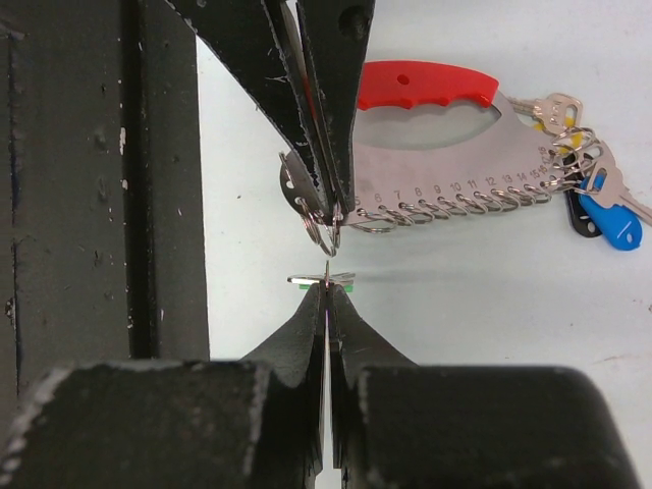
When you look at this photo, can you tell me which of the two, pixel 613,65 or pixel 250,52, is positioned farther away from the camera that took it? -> pixel 613,65
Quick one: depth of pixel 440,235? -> roughly 21.5 cm
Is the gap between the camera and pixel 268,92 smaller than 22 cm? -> yes
